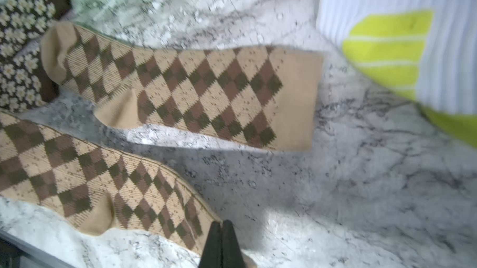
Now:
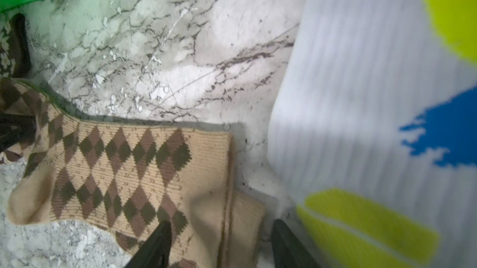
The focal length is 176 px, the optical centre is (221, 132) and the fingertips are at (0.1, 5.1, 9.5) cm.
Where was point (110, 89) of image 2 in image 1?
[167, 11]
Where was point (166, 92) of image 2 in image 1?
[225, 3]
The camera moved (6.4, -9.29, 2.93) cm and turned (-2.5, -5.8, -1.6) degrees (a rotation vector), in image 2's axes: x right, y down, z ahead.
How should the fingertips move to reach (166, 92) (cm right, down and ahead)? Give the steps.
Match in image 1: (225, 3)
Lens distortion: small
Corrected for the turn = (225, 3) rotated by (2.5, 5.8, 1.6) degrees = (247, -10)
Shift in y = -10 − 92 = -102 px
Pixels from centre = -10 − 132 = -142 px
Depth = (focal length × move down − pixels from centre × move ahead) / shift = (176 × (-9.29) − (-142) × 2.93) / (-102) = (-1635.04 − (-416.06)) / (-102) = -1218.98 / (-102) = 12.0 cm
Right of the camera ≈ -3.7 cm
Down from the camera ≈ -2.5 cm
From the fingertips = (right, down, depth) − fingertips = (-3.7, -2.5, 12.0) − (0.1, 5.1, 9.5) = (-3.8, -7.6, 2.5) cm
If I closed now, would that point be between the fingertips? no
